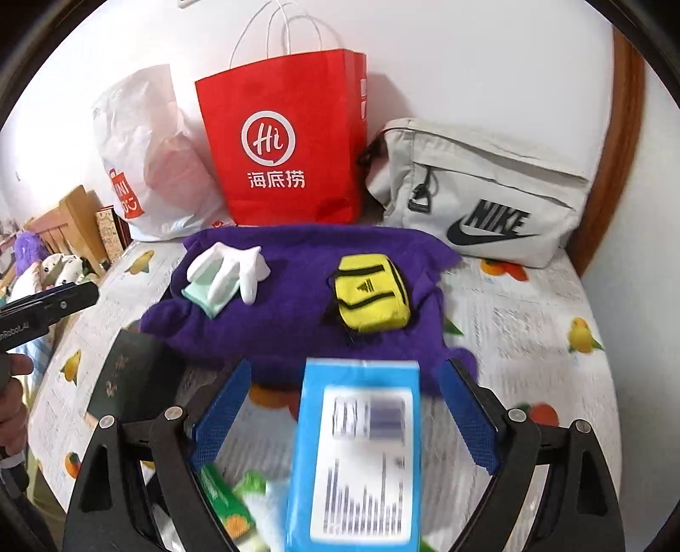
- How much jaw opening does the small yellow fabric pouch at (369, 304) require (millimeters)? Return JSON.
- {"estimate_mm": 78}
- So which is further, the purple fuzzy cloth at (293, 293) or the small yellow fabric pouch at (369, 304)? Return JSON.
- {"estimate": "purple fuzzy cloth"}
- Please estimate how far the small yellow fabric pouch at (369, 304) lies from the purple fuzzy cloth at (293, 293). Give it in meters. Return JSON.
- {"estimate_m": 0.102}
